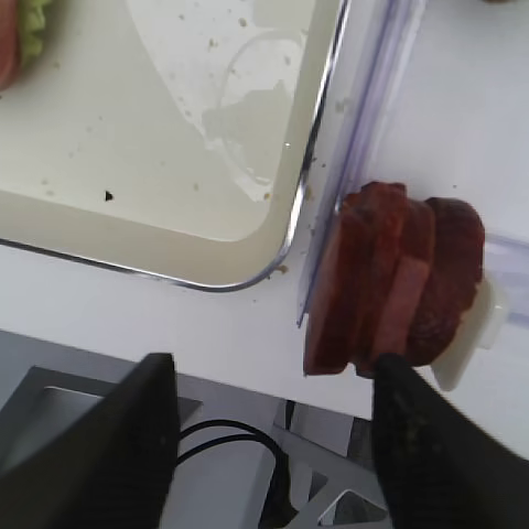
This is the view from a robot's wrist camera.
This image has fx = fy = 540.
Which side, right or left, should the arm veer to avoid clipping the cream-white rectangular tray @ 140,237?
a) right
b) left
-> a
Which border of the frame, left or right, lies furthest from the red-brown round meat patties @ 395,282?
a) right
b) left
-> b
